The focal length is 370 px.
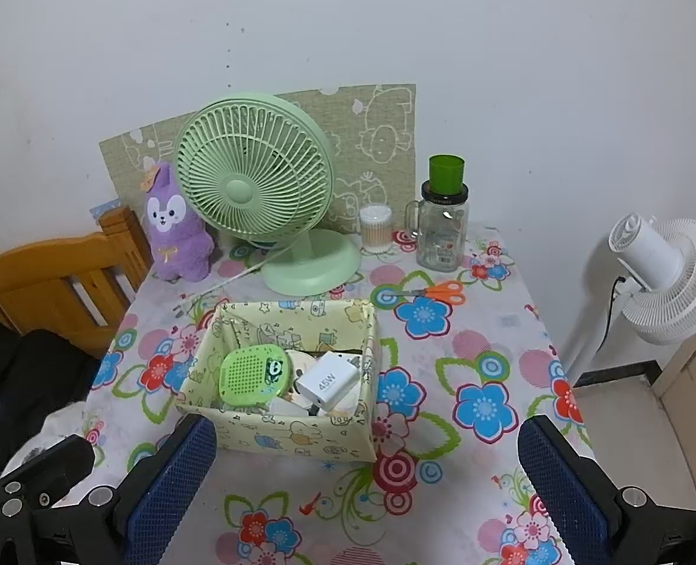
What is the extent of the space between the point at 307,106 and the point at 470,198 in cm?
35.2

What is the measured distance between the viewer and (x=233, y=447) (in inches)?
14.85

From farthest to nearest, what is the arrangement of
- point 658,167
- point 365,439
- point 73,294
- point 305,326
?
1. point 73,294
2. point 658,167
3. point 305,326
4. point 365,439

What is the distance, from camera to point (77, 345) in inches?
35.10

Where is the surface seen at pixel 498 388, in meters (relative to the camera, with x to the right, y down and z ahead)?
(0.191, 0.132, 0.421)

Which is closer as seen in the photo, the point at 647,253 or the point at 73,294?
the point at 647,253

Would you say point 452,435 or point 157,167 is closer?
point 452,435

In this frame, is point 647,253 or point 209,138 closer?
point 209,138

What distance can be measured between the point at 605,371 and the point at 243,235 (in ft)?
4.481

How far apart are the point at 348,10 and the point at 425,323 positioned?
20.01 inches

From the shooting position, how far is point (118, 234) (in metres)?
0.647

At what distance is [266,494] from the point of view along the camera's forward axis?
346 millimetres

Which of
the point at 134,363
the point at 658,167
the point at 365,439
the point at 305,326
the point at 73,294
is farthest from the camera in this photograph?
the point at 73,294

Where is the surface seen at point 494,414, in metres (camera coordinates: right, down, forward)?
(0.176, 0.157, 0.393)

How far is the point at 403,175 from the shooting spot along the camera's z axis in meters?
0.651

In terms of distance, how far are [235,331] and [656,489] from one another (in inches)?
56.49

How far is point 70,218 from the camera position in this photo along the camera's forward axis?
66.8cm

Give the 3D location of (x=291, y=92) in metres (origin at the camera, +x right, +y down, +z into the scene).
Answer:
(-0.098, -0.320, 0.550)

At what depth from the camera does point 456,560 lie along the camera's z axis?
0.269 m

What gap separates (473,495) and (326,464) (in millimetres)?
166

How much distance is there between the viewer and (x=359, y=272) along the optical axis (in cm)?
62.6

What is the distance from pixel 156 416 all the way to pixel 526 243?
783mm

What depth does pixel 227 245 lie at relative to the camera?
73.8 cm
